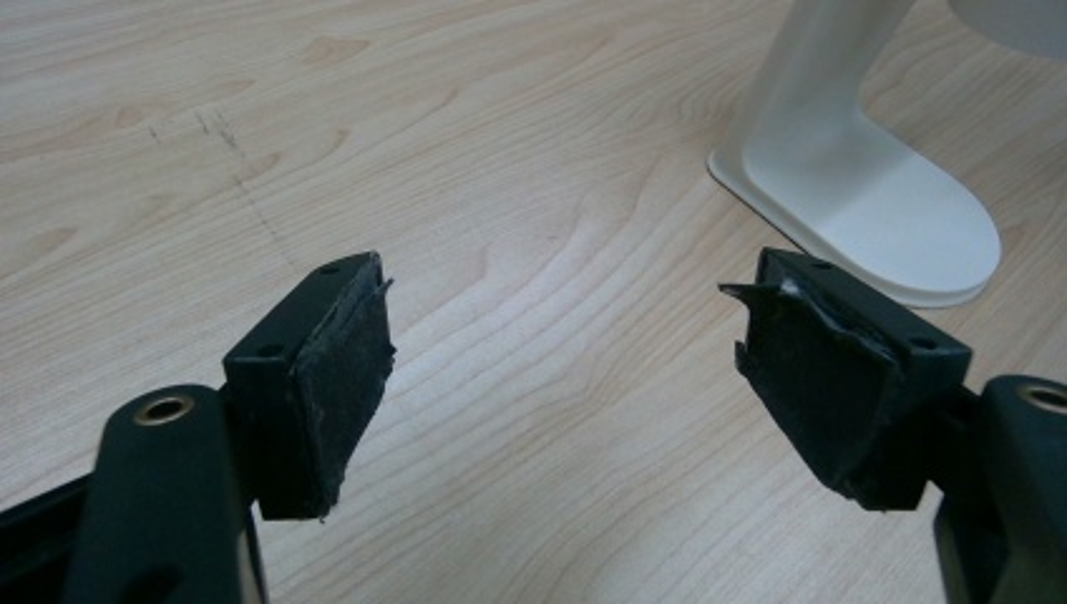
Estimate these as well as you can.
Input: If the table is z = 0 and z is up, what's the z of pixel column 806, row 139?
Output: 0.7 inches
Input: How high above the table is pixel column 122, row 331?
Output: 0.0 inches
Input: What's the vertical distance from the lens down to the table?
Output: 7.1 inches
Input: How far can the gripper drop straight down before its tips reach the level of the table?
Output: 3.7 inches
